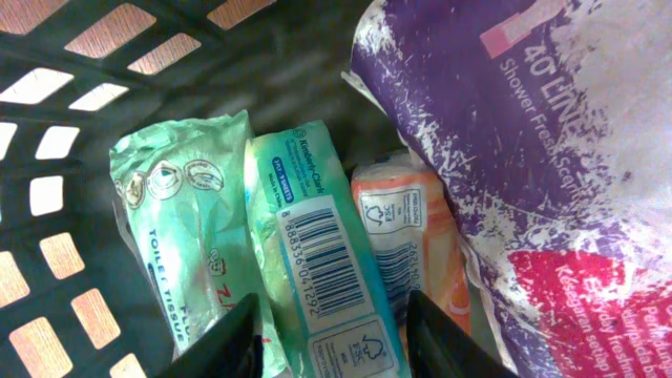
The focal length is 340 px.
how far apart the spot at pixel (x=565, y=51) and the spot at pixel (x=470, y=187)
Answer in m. 0.036 meters
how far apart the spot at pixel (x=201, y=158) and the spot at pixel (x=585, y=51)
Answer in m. 0.114 meters
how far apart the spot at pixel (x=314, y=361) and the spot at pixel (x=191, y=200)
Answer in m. 0.068 meters
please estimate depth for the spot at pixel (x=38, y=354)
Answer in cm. About 13.1 centimeters from the camera.
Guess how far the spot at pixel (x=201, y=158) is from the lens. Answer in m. I'd say 0.120 meters.
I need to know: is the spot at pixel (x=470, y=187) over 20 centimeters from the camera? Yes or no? no
